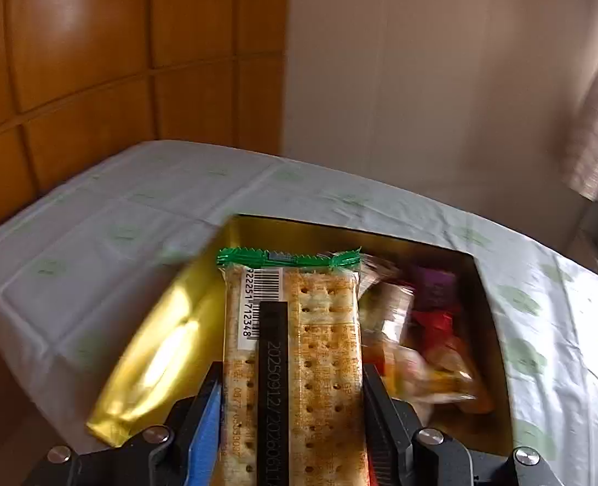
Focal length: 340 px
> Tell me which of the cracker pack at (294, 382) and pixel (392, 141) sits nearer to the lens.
The cracker pack at (294, 382).
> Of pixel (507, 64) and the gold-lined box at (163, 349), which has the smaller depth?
The gold-lined box at (163, 349).
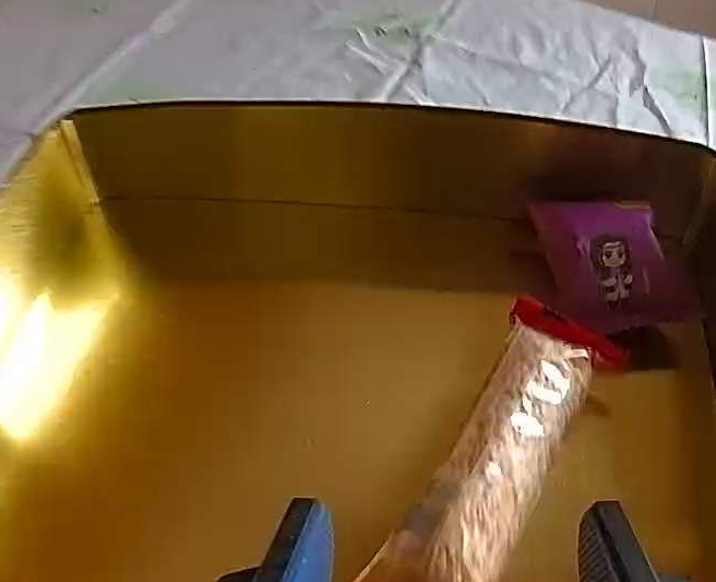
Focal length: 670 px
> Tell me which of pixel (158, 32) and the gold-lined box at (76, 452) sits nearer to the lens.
The gold-lined box at (76, 452).
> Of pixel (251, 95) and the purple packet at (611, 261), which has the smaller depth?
The purple packet at (611, 261).
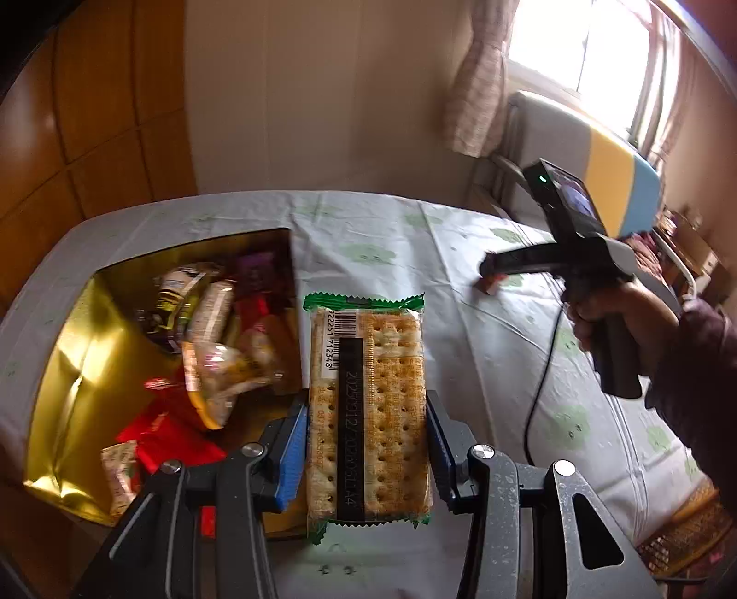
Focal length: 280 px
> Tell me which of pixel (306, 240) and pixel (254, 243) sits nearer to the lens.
Pixel (254, 243).
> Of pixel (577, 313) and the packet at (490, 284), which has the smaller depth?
Pixel (577, 313).
